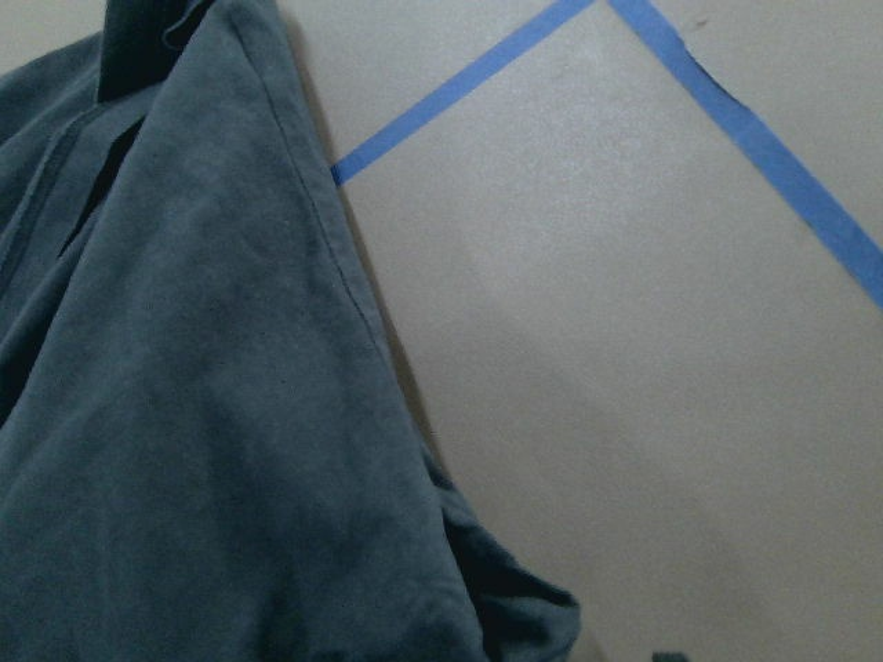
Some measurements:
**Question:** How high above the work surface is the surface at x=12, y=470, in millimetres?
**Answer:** 46 mm

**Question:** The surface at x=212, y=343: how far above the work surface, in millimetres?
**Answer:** 34 mm

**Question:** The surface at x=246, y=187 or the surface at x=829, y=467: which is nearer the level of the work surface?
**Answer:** the surface at x=829, y=467

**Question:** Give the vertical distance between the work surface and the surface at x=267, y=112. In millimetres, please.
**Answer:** 25 mm

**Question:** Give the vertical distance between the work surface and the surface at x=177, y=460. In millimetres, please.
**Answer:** 37 mm

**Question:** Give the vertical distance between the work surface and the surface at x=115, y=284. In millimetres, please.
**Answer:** 42 mm

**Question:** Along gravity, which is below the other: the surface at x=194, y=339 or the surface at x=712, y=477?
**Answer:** the surface at x=712, y=477

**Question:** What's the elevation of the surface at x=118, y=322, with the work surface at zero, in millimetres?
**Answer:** 42 mm

